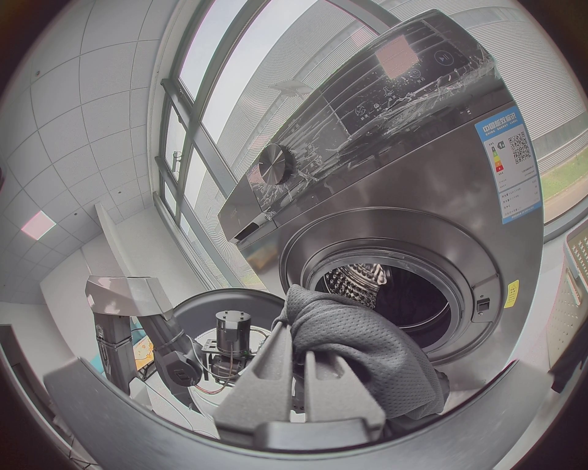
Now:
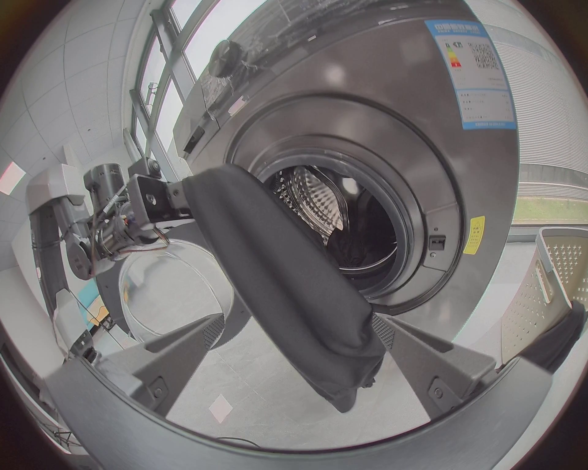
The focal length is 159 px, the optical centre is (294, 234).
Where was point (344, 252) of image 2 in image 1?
[394, 307]
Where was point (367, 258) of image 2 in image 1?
[417, 312]
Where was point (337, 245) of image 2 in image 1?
[385, 301]
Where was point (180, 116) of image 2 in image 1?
[225, 203]
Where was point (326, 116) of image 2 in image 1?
[387, 225]
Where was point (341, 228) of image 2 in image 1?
[385, 282]
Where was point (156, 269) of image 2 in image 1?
hidden
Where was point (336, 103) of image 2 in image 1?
[397, 216]
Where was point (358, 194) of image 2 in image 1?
hidden
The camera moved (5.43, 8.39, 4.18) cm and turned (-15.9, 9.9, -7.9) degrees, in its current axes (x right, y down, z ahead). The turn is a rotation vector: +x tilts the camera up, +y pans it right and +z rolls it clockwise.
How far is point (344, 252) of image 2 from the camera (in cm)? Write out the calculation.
In image 1: (394, 307)
Lens distortion: too large to triangulate
Depth by eye ≈ 48.9 cm
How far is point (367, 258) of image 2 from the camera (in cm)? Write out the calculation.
In image 1: (417, 312)
Lens distortion: too large to triangulate
Depth by eye ≈ 41.8 cm
